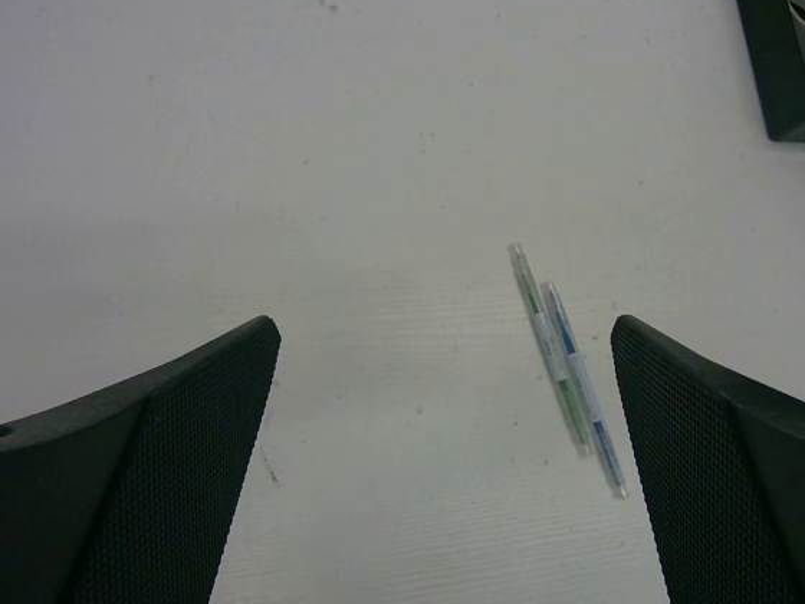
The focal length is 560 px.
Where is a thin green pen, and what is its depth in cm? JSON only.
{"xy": [538, 315], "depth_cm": 39.2}
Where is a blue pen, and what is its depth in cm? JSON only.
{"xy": [577, 360], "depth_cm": 38.8}
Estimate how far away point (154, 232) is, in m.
0.360
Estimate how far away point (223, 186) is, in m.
0.376
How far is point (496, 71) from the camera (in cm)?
44.1
